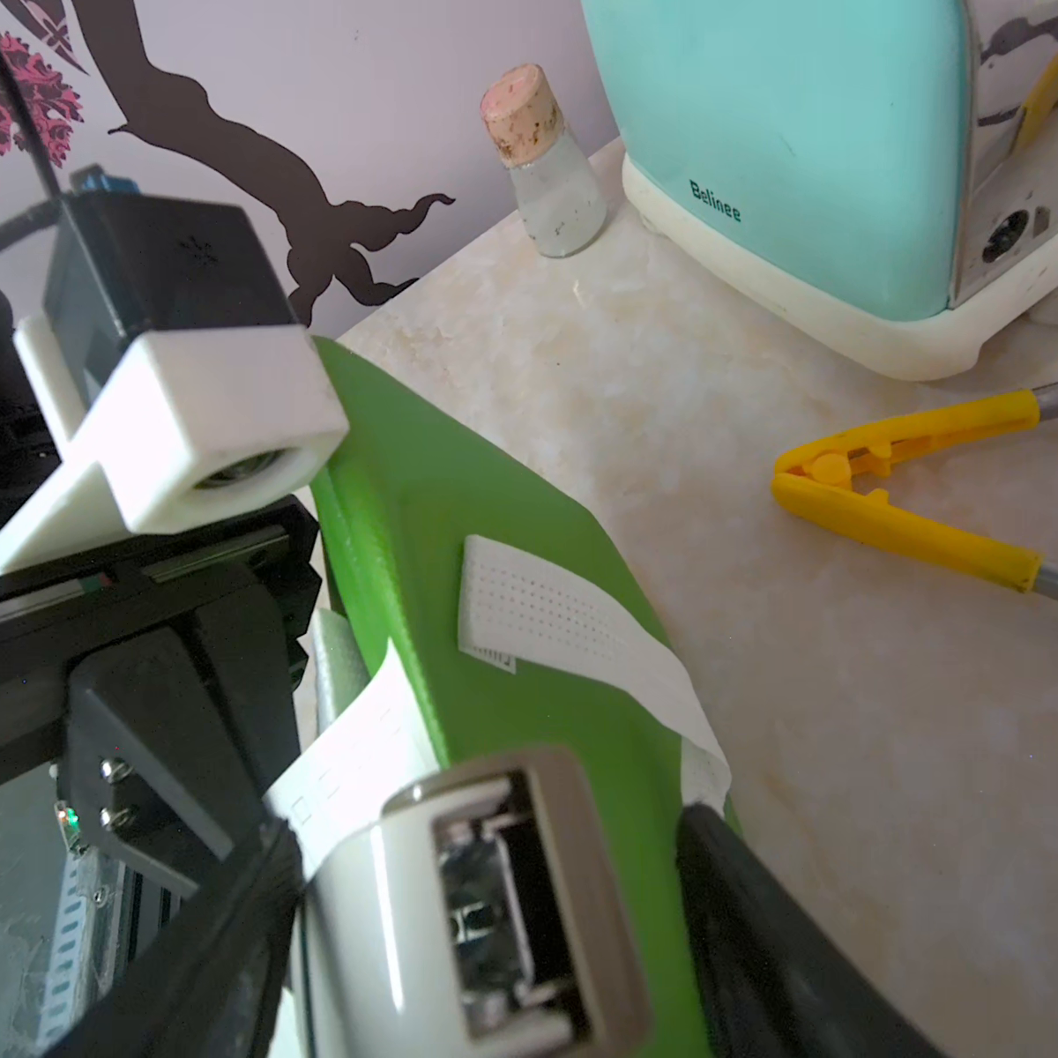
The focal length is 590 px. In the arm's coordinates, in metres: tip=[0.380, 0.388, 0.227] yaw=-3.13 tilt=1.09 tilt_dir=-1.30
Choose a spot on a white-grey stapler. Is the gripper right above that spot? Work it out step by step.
White-grey stapler: at (485, 916)
Going straight down, the gripper lands at: (702, 895)
Offset right in the picture ≈ 0.014 m (measured in the arm's xy plane; from this camera angle, the point appears left of the landing spot)
Offset up in the picture ≈ -0.008 m
Picture right, in the arm's axes = (cos(yaw), sin(yaw)) = (cos(-3.13), sin(-3.13)) = (-1.000, -0.012)
Picture up, in the arm's axes = (-sin(yaw), cos(yaw)) = (0.012, -1.000)
Move = offset right × picture right + offset up × picture up = 0.014 × (-1.000, -0.012) + (-0.008) × (0.012, -1.000) = (-0.014, 0.008) m
New position = tip + move = (0.380, 0.388) + (-0.014, 0.008) = (0.366, 0.396) m
Length of the move = √((-0.014)² + 0.008²) = 0.016 m
Lined up (within 0.02 m)? 0.016 < 0.02, so yes
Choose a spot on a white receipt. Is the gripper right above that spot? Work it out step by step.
White receipt: at (356, 741)
Going straight down, the gripper lands at: (702, 895)
Offset right in the picture ≈ -0.016 m
Offset up in the picture ≈ 0.014 m
Picture right, in the arm's axes = (cos(yaw), sin(yaw)) = (cos(-3.13), sin(-3.13)) = (-1.000, -0.012)
Picture up, in the arm's axes = (-sin(yaw), cos(yaw)) = (0.012, -1.000)
Move = offset right × picture right + offset up × picture up = -0.016 × (-1.000, -0.012) + 0.014 × (0.012, -1.000) = (0.016, -0.014) m
New position = tip + move = (0.380, 0.388) + (0.016, -0.014) = (0.396, 0.374) m
Length of the move = √(0.016² + (-0.014)²) = 0.021 m
Lined up (within 0.02 m)? 0.021 ≥ 0.02, so no
